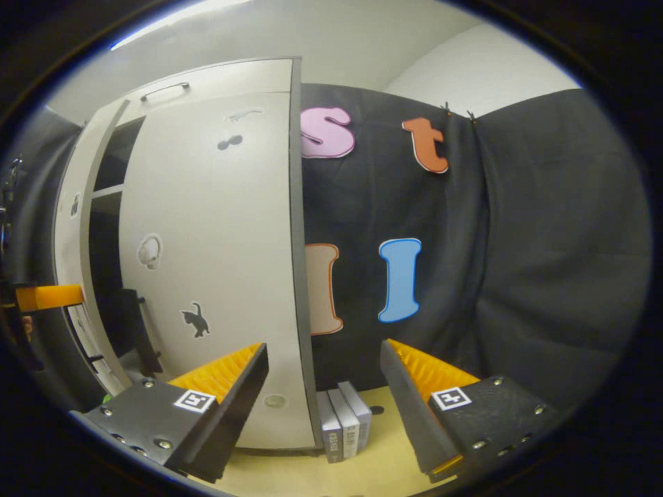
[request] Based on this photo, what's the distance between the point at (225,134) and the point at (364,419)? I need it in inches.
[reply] 26.5in
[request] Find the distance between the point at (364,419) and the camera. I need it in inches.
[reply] 14.0in
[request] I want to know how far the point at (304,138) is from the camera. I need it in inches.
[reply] 23.2in
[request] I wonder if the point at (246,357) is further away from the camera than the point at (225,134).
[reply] No
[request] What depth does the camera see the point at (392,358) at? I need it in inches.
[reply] 4.7in
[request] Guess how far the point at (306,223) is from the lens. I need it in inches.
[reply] 24.4in
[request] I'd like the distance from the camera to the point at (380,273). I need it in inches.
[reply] 26.7in
